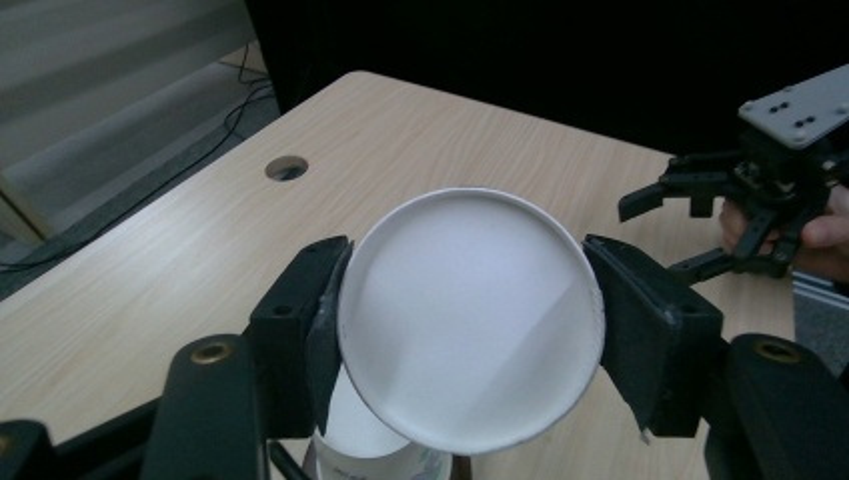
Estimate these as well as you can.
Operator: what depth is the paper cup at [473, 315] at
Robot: Roughly 0.088 meters from the viewpoint.
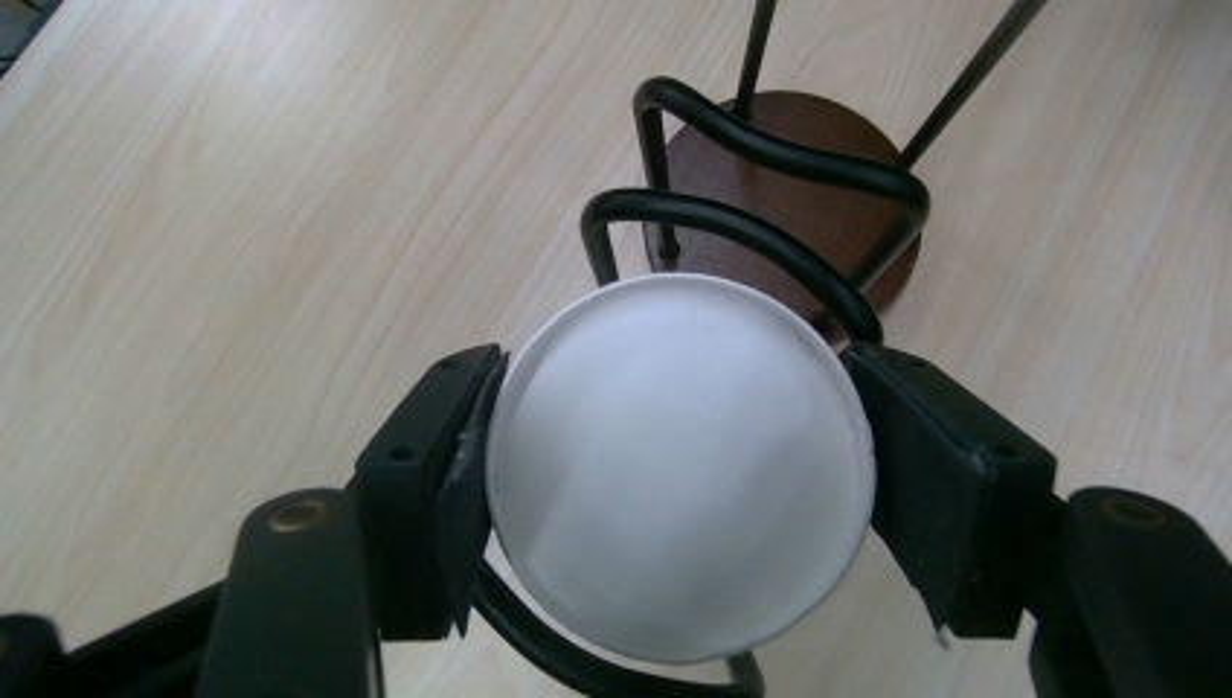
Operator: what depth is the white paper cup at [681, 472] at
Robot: Roughly 0.085 meters from the viewpoint.
